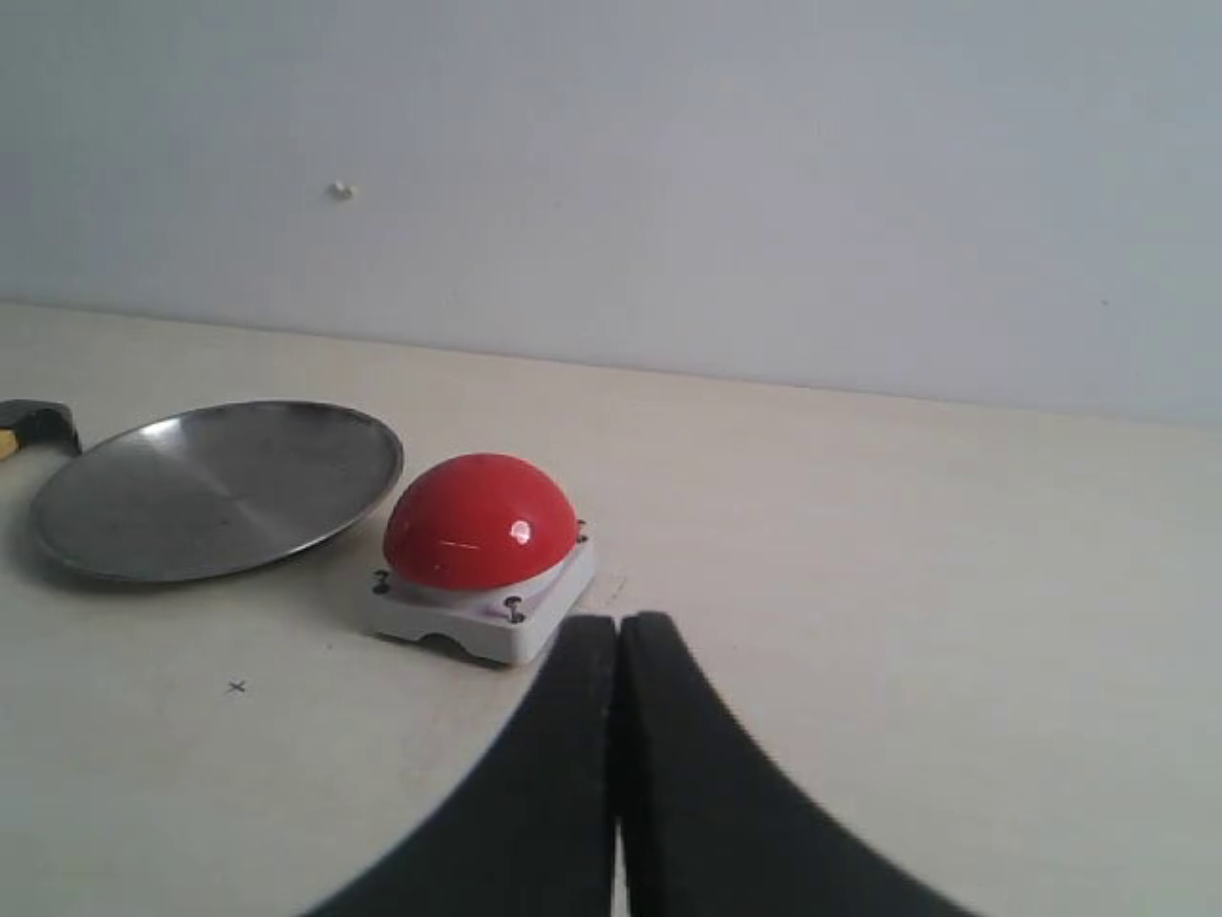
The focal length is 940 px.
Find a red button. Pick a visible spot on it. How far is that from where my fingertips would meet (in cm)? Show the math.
Where the fingertips would meet: pixel (619, 685), depth ≈ 12.0 cm
Red button: pixel (482, 520), depth ≈ 40.9 cm
Forward = object depth - fingertip depth = 40.9 - 12.0 = 28.9 cm
Right of the fingertips ≈ -5.6 cm
Down from the fingertips ≈ 0.9 cm
Straight-line distance = √(forward² + right² + down²) = √(28.9² + (-5.6)² + 0.9²) = 29.5 cm
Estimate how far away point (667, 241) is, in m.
0.67
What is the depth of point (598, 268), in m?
0.70
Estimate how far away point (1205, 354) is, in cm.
60.0
